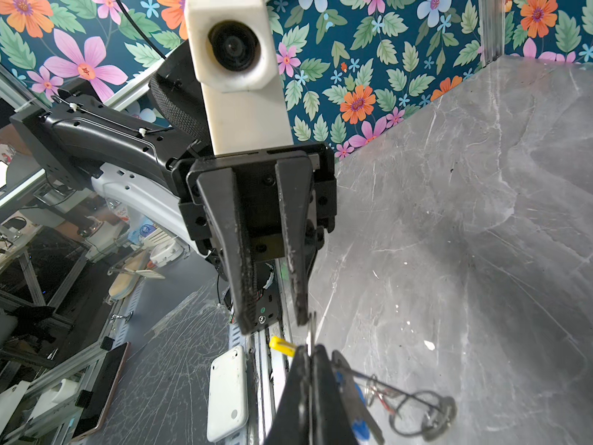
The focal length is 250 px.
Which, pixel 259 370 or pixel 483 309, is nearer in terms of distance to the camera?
pixel 483 309

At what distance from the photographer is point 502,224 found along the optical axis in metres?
0.355

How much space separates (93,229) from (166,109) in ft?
4.019

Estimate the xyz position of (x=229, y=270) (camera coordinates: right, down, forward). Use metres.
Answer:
(-0.027, 0.019, 0.107)

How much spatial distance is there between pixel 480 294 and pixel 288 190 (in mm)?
322

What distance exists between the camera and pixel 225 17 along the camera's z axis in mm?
107

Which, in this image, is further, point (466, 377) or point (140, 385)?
point (140, 385)

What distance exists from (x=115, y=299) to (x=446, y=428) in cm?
88.7

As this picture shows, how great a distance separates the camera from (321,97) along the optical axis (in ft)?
2.171

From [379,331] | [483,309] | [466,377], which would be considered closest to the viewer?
[466,377]

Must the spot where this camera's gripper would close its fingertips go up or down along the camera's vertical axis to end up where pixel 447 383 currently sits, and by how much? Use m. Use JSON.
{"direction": "down", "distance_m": 0.126}

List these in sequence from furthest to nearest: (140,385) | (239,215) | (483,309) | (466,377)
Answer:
(140,385) → (483,309) → (466,377) → (239,215)

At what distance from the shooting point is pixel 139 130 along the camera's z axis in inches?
11.46

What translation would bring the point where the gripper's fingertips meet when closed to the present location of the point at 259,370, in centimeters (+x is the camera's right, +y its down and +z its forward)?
(-6.2, 17.7, 32.1)

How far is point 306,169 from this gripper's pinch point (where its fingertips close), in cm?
9.1

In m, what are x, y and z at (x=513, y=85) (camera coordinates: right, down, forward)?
(0.481, -0.286, 0.519)

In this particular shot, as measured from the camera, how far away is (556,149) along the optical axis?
380 mm

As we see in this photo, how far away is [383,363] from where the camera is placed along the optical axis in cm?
33.1

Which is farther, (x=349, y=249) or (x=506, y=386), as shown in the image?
(x=349, y=249)

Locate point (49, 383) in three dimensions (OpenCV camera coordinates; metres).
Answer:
(-0.636, 0.388, 0.696)

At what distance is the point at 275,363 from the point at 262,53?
413 mm

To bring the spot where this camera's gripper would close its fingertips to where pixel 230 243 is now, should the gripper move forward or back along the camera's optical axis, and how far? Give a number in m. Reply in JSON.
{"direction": "forward", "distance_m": 0.018}

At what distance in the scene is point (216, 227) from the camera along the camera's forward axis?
0.393 ft

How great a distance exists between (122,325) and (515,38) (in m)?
1.239

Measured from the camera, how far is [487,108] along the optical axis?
51.6 centimetres

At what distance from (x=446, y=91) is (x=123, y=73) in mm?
832

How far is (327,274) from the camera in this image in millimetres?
470
